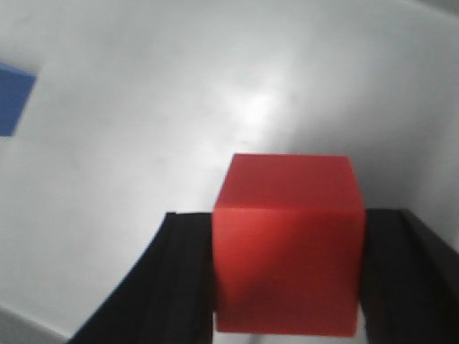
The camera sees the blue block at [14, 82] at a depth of 8.7in.
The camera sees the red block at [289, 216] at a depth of 3.9in.
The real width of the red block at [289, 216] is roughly 1.3in.
